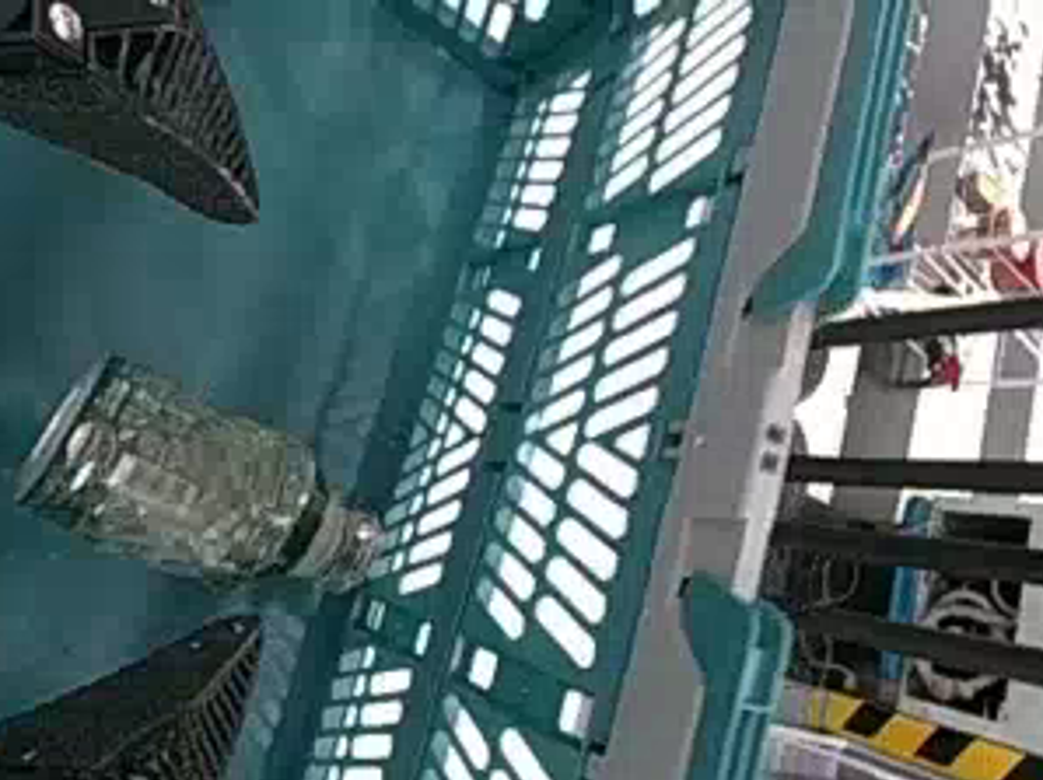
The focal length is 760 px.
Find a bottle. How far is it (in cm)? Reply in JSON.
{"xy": [187, 470], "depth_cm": 26.7}
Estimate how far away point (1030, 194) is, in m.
2.74
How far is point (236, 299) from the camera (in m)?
0.34
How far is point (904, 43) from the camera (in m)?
0.23
